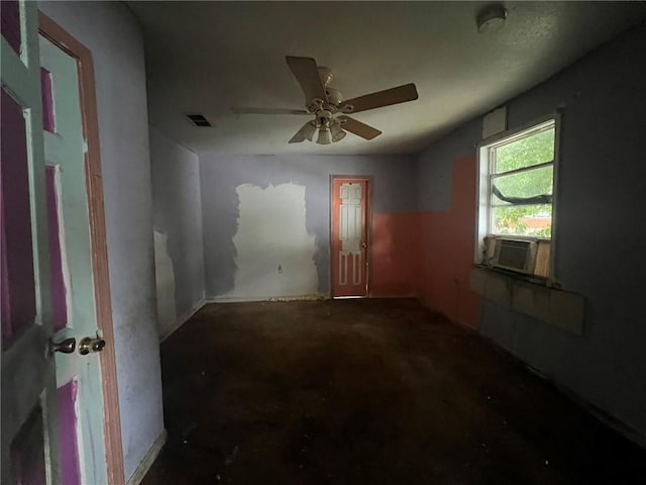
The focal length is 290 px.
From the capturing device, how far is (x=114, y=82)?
1356 mm

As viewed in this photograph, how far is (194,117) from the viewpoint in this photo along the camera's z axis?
117 inches

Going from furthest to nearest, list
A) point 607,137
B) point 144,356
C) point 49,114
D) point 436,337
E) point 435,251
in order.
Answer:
point 435,251, point 436,337, point 607,137, point 144,356, point 49,114

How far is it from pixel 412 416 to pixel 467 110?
2.81 m

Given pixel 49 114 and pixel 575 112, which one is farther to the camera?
pixel 575 112

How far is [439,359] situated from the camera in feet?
9.07

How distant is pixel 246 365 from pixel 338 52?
102 inches

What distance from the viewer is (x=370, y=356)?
285 centimetres

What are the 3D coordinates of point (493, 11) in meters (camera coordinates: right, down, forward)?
(0.86, -1.17, 1.49)

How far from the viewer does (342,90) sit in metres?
2.38

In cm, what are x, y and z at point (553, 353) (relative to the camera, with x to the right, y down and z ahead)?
(182, 87, 231)

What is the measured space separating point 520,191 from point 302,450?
2.77 metres

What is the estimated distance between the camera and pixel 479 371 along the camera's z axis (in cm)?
253

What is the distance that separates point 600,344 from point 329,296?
11.4ft

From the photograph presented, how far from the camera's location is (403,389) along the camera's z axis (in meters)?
2.28

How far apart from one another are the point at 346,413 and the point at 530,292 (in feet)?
5.96

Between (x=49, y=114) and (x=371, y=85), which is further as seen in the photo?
(x=371, y=85)

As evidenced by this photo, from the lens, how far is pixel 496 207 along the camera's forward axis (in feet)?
10.2

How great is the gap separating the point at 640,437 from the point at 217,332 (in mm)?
3568

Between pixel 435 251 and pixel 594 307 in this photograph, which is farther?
pixel 435 251

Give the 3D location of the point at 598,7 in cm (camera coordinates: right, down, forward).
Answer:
(140, -119, 149)

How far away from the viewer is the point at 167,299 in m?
3.51

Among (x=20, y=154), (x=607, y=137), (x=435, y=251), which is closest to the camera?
(x=20, y=154)
